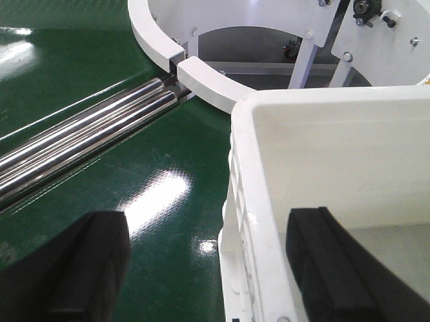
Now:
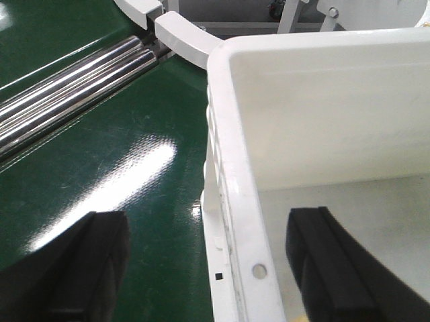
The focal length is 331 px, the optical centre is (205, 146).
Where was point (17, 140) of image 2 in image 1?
[42, 175]
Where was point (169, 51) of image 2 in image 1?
[189, 92]
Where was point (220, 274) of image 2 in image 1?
[237, 319]
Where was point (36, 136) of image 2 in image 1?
[60, 172]
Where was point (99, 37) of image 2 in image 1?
[123, 79]
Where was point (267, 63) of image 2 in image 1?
[287, 114]
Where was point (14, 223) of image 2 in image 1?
hidden
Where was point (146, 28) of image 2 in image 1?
[168, 71]
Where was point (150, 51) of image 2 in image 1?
[172, 93]
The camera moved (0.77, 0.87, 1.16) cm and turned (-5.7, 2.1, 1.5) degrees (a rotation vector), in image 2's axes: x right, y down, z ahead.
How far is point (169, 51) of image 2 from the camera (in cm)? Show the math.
Same point in image 1: (189, 92)
Lens distortion: small
Corrected for the turn = (189, 92) rotated by (5.7, -2.1, -1.5) degrees = (174, 58)
Disparity in y = 58 - 51 = 7 px, too small to triangulate
Estimated depth: about 53.8 cm
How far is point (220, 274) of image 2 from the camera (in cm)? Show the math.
Same point in image 1: (237, 319)
Lens distortion: small
Corrected for the turn = (237, 319) rotated by (5.7, -2.1, -1.5) degrees = (228, 278)
Disparity in x = 228 - 220 = 8 px, too small to triangulate
Estimated depth: about 34.4 cm
